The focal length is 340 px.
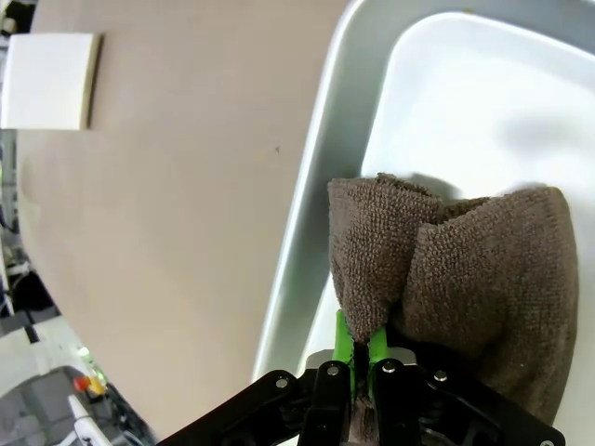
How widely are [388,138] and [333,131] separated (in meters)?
0.025

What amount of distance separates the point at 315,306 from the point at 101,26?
34.6 centimetres

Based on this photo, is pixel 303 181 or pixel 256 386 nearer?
pixel 256 386

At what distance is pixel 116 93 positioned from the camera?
260 millimetres

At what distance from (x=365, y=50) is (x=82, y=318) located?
1.592ft

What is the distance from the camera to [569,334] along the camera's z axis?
0.099 m

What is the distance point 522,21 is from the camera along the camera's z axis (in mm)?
91

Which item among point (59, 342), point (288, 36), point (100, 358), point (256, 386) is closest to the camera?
point (256, 386)

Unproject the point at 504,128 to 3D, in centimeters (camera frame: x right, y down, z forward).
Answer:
(8.3, -4.1, 11.1)

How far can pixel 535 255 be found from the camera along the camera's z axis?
102 millimetres

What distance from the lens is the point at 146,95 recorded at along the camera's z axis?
233mm

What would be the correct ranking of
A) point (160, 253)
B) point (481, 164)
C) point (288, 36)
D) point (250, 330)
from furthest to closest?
point (160, 253) > point (250, 330) > point (288, 36) > point (481, 164)

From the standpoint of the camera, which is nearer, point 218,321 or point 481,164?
point 481,164

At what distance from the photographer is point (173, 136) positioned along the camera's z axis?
0.723 ft

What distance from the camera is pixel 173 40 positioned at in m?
0.207

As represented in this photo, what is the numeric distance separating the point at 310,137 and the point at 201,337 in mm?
178

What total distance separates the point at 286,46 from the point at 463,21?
9.0cm

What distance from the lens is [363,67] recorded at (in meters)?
0.128

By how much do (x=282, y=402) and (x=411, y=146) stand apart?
111 mm

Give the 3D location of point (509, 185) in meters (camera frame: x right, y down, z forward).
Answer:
(0.086, -0.019, 0.115)

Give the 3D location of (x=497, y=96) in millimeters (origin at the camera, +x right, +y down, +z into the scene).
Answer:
(81, -54, 110)

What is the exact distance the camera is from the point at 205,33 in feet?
0.618

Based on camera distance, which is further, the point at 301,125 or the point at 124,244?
the point at 124,244
